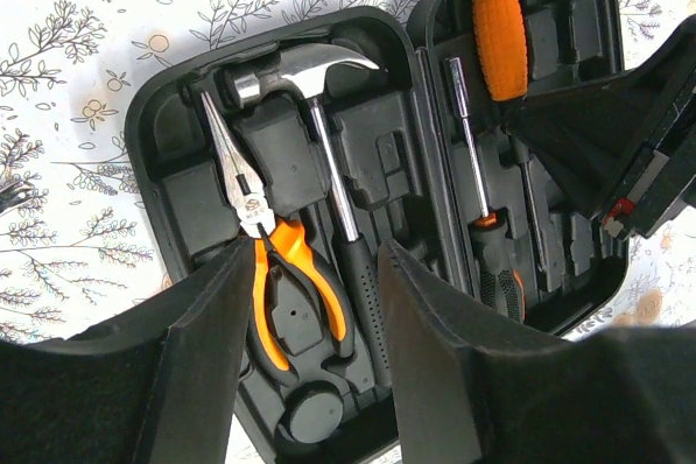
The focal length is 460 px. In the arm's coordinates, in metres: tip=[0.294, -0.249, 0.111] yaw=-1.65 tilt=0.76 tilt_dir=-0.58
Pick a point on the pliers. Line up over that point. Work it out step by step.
Pliers: at (278, 236)
Going straight down, the gripper lands at: (250, 197)
Offset right in the picture ~ 0.013 m
Offset up in the picture ~ -0.020 m
Picture right, in the arm's axes = (cos(yaw), sin(yaw)) = (cos(-1.65), sin(-1.65)) = (-0.079, -0.997)
Picture up, in the arm's axes = (-sin(yaw), cos(yaw)) = (0.997, -0.079)
Move = offset right * picture right + offset up * picture up = 0.013 * (-0.079, -0.997) + (-0.020) * (0.997, -0.079) = (-0.021, -0.011) m
New position = tip + move = (0.294, -0.249) + (-0.021, -0.011) = (0.273, -0.260) m
Length of the move = sqrt((-0.021)**2 + (-0.011)**2) = 0.024 m
Lined up already (within 0.02 m)? 0.024 >= 0.02, so no
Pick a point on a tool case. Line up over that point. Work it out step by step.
Tool case: at (399, 143)
Going straight down, the gripper lands at: (250, 197)
Offset right in the picture ~ 0.080 m
Offset up in the picture ~ 0.022 m
Picture right, in the arm's axes = (cos(yaw), sin(yaw)) = (cos(-1.65), sin(-1.65)) = (-0.079, -0.997)
Picture up, in the arm's axes = (-sin(yaw), cos(yaw)) = (0.997, -0.079)
Move = offset right * picture right + offset up * picture up = 0.080 * (-0.079, -0.997) + 0.022 * (0.997, -0.079) = (0.016, -0.081) m
New position = tip + move = (0.294, -0.249) + (0.016, -0.081) = (0.310, -0.330) m
Length of the move = sqrt(0.016**2 + (-0.081)**2) = 0.083 m
Lined up already (within 0.02 m)? 0.083 >= 0.02, so no
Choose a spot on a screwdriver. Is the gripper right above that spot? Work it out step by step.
Screwdriver: at (500, 283)
Going straight down, the gripper lands at: (250, 197)
Offset right in the picture ~ 0.156 m
Offset up in the picture ~ -0.069 m
Picture right, in the arm's axes = (cos(yaw), sin(yaw)) = (cos(-1.65), sin(-1.65)) = (-0.079, -0.997)
Picture up, in the arm's axes = (-sin(yaw), cos(yaw)) = (0.997, -0.079)
Move = offset right * picture right + offset up * picture up = 0.156 * (-0.079, -0.997) + (-0.069) * (0.997, -0.079) = (-0.081, -0.150) m
New position = tip + move = (0.294, -0.249) + (-0.081, -0.150) = (0.213, -0.399) m
Length of the move = sqrt((-0.081)**2 + (-0.150)**2) = 0.170 m
Lined up (within 0.02 m)? 0.170 >= 0.02, so no
